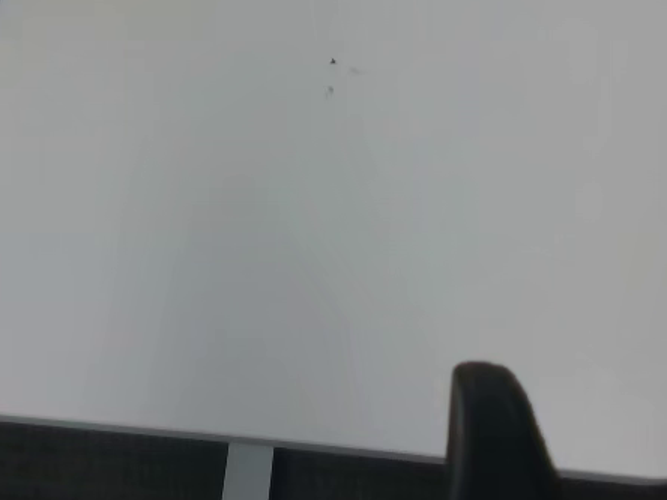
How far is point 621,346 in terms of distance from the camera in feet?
1.592

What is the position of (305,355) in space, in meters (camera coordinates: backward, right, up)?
(-0.482, -0.015, -0.055)

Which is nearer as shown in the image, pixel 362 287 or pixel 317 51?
pixel 362 287

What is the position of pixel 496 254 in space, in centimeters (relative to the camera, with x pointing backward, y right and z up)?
(-50.7, 8.9, -0.2)

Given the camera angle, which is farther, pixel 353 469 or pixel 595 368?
pixel 353 469

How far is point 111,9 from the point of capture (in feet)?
1.900

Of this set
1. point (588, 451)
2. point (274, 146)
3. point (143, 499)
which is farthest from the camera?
point (143, 499)

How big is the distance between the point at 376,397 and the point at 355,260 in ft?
0.253

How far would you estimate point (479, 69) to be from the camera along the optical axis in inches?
22.01

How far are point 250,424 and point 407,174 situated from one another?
0.168 meters

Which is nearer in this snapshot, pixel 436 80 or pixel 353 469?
pixel 436 80

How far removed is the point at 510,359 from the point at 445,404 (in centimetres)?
4.2

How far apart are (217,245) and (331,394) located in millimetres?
106

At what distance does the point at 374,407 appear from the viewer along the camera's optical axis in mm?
470

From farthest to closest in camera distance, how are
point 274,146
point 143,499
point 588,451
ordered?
point 143,499 → point 274,146 → point 588,451

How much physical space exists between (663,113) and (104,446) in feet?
3.416

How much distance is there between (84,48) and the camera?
0.566 meters

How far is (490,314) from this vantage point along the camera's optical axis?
1.614 feet

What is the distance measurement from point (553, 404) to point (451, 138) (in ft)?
0.534

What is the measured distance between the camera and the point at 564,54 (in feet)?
1.849

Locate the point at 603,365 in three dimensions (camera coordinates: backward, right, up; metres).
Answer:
(-0.481, 0.137, -0.059)

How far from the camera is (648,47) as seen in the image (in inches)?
22.27

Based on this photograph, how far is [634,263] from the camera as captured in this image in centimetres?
50.5
